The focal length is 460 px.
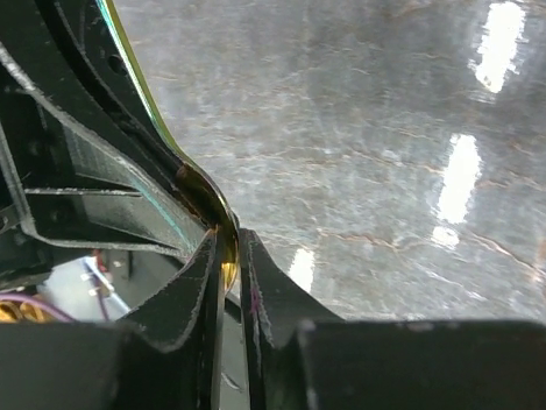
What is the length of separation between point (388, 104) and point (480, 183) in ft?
0.194

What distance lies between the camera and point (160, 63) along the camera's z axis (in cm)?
37.7

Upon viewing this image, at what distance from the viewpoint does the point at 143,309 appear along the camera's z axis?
0.279ft

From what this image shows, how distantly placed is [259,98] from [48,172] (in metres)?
0.164

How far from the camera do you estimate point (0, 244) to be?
0.454 metres

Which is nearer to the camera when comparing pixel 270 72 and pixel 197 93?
pixel 270 72

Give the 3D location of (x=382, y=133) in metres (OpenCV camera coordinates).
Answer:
(0.058, -0.038, 0.245)

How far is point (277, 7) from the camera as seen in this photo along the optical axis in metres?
0.271

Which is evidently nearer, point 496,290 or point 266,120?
point 496,290

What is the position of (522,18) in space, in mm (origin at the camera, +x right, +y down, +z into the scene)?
(100, -75, 185)

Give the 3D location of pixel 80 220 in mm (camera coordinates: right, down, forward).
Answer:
(-78, 6, 181)

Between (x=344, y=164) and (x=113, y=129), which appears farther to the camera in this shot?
(x=344, y=164)

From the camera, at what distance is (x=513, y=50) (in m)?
0.190

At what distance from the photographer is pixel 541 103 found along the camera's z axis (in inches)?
7.45

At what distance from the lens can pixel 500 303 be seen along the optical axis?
0.740ft

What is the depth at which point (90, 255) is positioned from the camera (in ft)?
1.965

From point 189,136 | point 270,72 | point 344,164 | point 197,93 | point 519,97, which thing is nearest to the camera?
point 519,97

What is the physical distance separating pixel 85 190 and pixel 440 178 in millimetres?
165

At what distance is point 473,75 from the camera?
0.204 m

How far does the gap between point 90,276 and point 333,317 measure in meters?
0.622

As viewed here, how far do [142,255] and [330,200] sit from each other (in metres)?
0.277

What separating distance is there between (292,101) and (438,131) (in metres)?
0.095

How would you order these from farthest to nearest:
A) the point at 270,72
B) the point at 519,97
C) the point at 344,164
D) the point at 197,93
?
the point at 197,93
the point at 270,72
the point at 344,164
the point at 519,97
